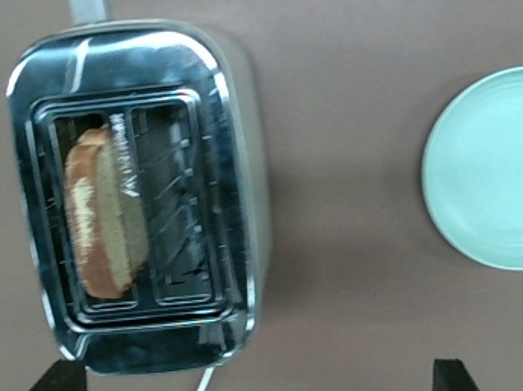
**Question:** Is it left or right that the bread slice near (109, 253) needs to move in order to be horizontally centred in the image?
**Answer:** right

**Question:** Determine whether the bread slice near (109, 253) is down or up from the toaster near (167, 84) in the image.
**Answer:** down

**Question:** Should the gripper move right or left so that it ends up closer to the toaster near (167, 84)?
**Answer:** left

